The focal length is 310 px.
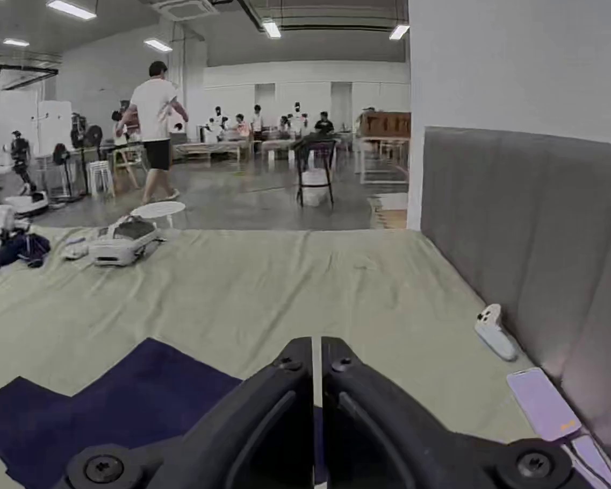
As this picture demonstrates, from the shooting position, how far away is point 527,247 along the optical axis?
440mm

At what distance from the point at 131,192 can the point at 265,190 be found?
213.2cm

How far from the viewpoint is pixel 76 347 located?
1.561ft

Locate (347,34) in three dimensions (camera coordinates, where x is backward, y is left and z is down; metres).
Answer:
(-6.089, -0.991, -4.997)

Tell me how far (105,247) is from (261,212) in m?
2.404

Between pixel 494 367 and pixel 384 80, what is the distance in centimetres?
729.0

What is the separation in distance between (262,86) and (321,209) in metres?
4.947

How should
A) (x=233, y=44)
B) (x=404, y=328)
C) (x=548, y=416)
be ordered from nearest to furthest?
(x=548, y=416) → (x=404, y=328) → (x=233, y=44)

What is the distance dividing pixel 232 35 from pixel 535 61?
311.53 inches

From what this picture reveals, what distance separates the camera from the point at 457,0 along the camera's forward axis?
64.8 centimetres

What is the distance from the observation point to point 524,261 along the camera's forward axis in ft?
1.489

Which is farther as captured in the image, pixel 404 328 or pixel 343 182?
pixel 343 182

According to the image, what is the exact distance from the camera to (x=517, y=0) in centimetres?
38.2

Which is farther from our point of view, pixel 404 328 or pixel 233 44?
pixel 233 44

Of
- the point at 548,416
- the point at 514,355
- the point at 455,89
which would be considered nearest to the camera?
the point at 548,416

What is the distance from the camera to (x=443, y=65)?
2.825 ft

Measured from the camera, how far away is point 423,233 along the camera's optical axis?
1029 mm

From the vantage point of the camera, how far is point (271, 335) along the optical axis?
56.2 centimetres

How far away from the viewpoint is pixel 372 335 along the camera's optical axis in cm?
55.3

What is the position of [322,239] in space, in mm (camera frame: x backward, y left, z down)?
(-1029, -58, -18)

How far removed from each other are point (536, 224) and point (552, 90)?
0.237 meters

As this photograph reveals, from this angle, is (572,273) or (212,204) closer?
(572,273)

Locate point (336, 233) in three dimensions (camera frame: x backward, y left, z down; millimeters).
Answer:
(-1074, -108, -37)
